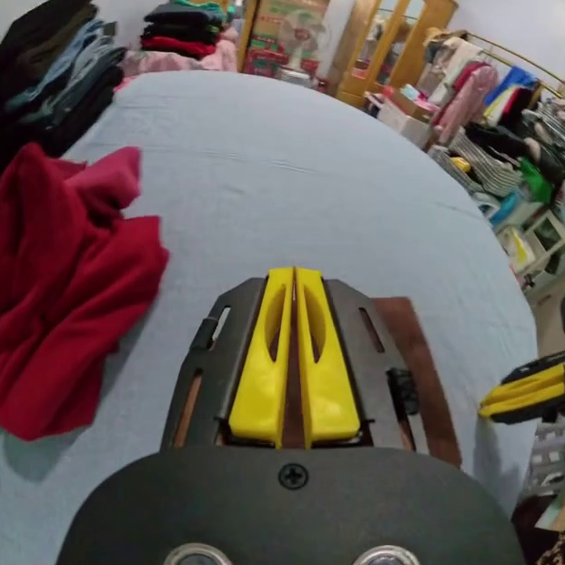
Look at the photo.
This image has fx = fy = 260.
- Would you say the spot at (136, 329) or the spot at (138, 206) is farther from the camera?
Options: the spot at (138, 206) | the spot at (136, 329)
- the spot at (138, 206)
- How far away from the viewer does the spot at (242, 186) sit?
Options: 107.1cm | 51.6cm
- 51.6cm
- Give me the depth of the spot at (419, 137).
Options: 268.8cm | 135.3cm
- 268.8cm
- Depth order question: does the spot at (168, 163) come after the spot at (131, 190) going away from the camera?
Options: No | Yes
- Yes
